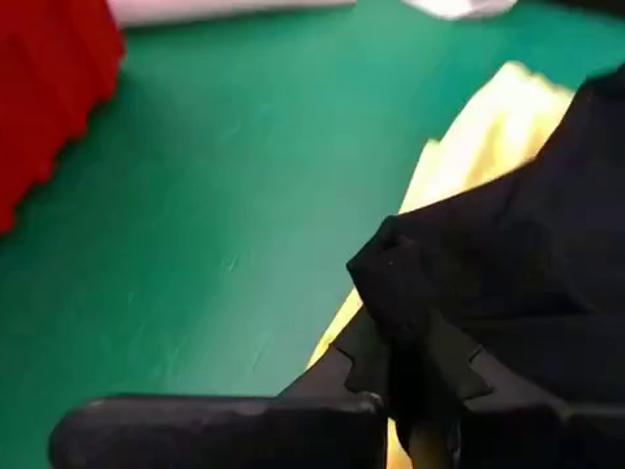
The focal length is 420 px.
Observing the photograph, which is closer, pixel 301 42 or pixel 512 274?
pixel 512 274

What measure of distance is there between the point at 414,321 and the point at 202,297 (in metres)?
0.122

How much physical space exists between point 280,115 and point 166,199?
0.081m

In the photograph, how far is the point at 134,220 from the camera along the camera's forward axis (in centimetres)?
20.6

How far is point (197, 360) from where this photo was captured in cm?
17.1

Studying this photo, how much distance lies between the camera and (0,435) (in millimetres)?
158

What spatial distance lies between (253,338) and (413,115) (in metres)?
0.156

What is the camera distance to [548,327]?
6.39 inches

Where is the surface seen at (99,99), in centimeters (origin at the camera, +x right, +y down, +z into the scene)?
(-11.9, -7.6, 24.4)

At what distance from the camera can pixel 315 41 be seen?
0.924 ft

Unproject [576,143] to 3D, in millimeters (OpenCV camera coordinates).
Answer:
(136, -47, 208)

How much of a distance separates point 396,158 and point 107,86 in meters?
0.164

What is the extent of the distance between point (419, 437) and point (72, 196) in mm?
203

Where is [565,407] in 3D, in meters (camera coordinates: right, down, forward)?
(0.021, 0.014, 0.033)

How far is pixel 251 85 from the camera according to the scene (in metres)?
0.258

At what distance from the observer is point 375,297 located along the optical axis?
9.9cm

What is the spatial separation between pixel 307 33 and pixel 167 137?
4.90 inches

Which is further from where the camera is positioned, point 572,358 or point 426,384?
point 572,358

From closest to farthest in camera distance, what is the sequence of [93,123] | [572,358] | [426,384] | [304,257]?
[426,384] < [572,358] < [304,257] < [93,123]

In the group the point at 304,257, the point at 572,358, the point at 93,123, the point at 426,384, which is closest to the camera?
the point at 426,384

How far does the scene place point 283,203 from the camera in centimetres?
21.1

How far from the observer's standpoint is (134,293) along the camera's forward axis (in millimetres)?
187

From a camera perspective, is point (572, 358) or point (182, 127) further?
point (182, 127)
